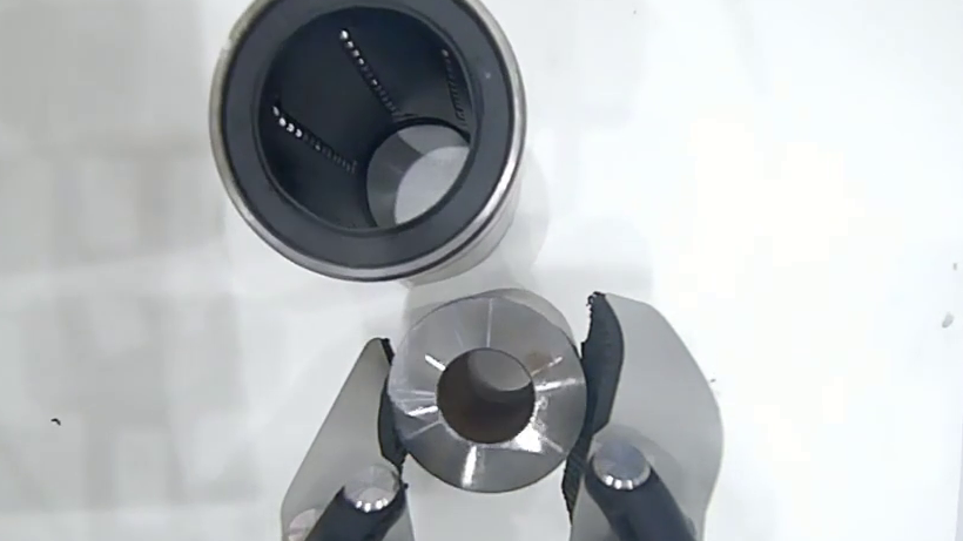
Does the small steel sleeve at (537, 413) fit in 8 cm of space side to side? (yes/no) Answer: yes
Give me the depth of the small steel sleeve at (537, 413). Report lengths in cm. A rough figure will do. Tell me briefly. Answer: The distance between the lens and the small steel sleeve at (537, 413) is 10 cm.
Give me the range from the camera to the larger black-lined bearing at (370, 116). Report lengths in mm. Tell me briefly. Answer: The larger black-lined bearing at (370, 116) has a depth from the camera of 136 mm.
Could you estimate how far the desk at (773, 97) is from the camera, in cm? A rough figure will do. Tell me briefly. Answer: The estimated depth of the desk at (773, 97) from the camera is 15 cm.
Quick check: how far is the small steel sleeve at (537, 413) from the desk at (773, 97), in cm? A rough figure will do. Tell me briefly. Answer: From the small steel sleeve at (537, 413) to the desk at (773, 97) it is 12 cm.
